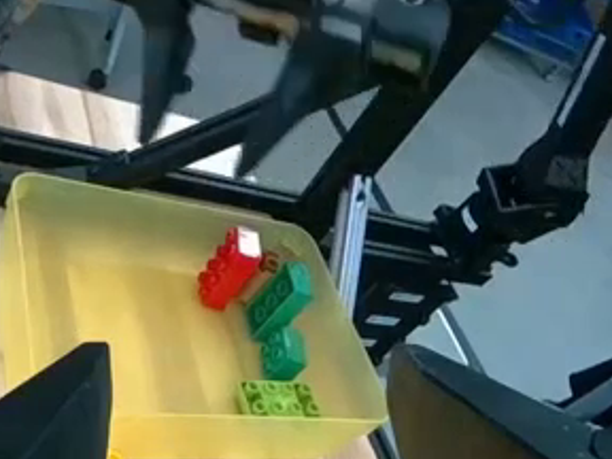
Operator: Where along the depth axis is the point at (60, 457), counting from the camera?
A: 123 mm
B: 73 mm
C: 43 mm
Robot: B
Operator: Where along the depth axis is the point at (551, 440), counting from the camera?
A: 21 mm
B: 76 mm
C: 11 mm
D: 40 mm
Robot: B
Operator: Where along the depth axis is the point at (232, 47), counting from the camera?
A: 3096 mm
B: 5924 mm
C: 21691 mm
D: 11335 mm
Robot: A
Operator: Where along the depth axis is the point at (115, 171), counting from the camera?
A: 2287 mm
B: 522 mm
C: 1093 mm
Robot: B
